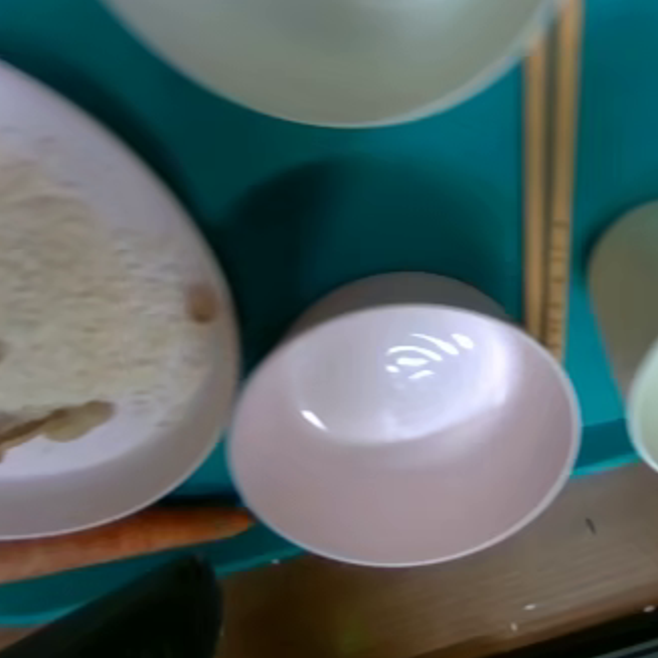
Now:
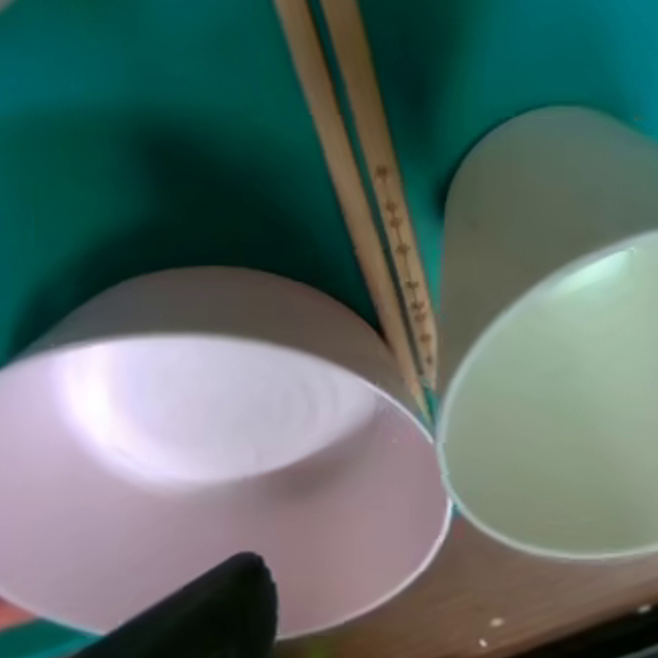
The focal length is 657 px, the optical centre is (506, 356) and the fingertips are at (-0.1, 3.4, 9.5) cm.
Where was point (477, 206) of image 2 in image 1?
[620, 256]
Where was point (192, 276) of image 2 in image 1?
[407, 276]
